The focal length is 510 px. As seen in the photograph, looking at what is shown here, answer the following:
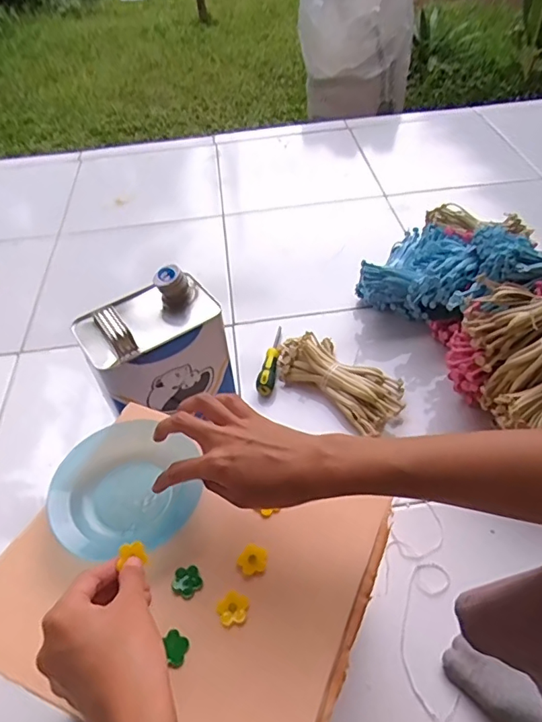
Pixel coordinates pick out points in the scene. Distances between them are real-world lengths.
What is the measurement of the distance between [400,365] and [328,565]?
0.60m

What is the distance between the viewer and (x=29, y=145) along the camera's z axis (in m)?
1.95

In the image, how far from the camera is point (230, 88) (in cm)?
220.2

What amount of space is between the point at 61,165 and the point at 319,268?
0.79 meters

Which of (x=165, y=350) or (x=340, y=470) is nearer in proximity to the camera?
(x=340, y=470)

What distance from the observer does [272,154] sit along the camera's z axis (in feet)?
4.73

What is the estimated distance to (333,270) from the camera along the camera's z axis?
4.107 ft

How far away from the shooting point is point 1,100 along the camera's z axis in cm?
223.7

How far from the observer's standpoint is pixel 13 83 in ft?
7.78

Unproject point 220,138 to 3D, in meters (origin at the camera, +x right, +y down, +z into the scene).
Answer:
(-0.142, -0.631, 1.450)

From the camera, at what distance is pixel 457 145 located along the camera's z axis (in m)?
1.50

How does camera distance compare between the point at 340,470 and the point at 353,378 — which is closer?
the point at 340,470

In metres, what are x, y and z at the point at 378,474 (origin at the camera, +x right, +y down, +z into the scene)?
(0.072, 0.076, 0.344)

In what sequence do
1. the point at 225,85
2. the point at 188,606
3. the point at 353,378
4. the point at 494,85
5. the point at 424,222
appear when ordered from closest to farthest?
the point at 188,606, the point at 353,378, the point at 424,222, the point at 494,85, the point at 225,85

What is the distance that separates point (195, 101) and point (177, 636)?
2.24 metres

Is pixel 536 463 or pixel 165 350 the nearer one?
pixel 536 463

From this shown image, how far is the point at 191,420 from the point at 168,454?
8.7 cm

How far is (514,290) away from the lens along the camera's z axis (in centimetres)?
68.9

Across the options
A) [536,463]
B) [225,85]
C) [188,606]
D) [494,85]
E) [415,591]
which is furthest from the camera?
[225,85]

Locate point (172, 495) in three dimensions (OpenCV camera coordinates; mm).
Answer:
(-86, 117, 444)

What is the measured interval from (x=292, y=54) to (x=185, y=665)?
8.768ft

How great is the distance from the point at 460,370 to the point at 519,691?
0.37m

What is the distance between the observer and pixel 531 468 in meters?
0.31
